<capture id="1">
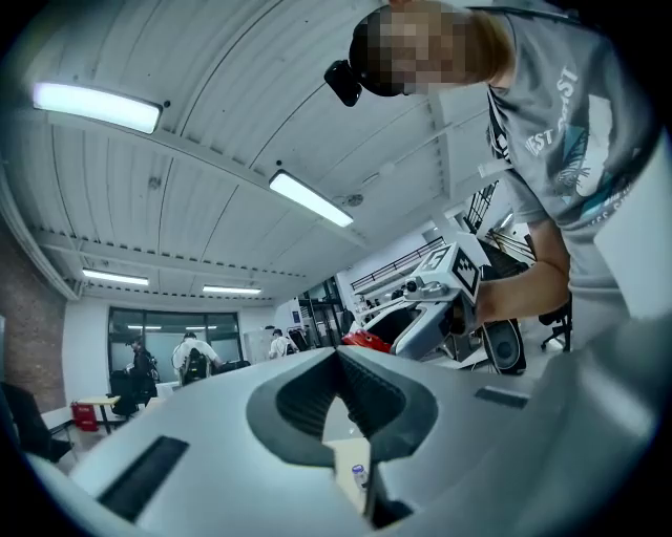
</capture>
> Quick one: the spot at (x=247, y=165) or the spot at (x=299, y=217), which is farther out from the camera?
The spot at (x=299, y=217).
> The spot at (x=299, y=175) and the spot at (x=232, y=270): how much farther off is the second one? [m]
~1.23 m.
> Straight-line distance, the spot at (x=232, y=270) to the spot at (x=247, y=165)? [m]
~2.27 m.
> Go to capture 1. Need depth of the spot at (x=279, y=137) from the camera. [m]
~1.21 m.
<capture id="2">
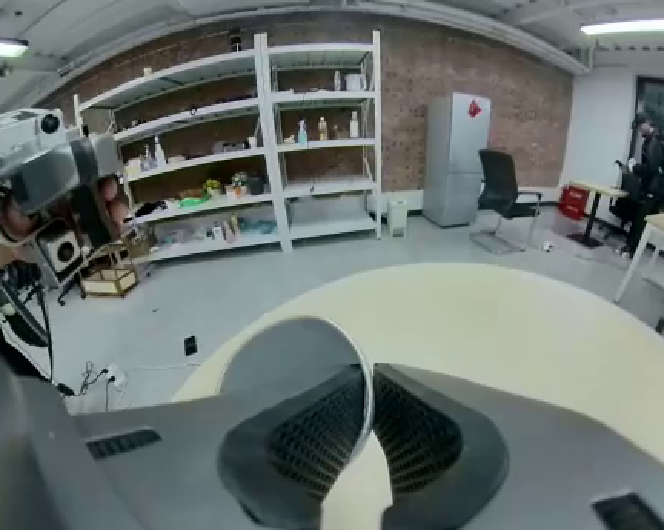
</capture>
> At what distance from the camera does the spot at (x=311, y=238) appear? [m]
~2.73 m.
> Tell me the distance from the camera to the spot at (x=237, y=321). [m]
~1.67 m.
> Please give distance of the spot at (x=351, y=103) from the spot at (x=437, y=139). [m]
~1.09 m.
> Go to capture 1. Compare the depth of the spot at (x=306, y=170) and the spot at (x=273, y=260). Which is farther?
The spot at (x=273, y=260).
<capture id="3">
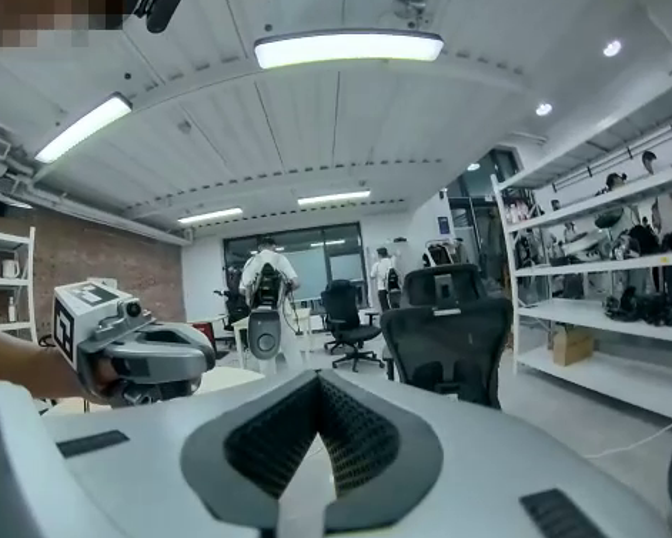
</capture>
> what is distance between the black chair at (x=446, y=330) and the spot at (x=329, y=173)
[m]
~3.18 m.
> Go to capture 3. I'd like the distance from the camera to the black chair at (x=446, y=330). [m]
~0.83 m.
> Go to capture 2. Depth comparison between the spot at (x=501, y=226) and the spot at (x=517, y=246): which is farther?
The spot at (x=501, y=226).
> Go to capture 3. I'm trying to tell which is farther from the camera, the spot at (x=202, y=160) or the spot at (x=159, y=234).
The spot at (x=159, y=234).
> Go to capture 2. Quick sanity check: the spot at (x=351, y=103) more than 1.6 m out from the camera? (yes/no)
Yes.
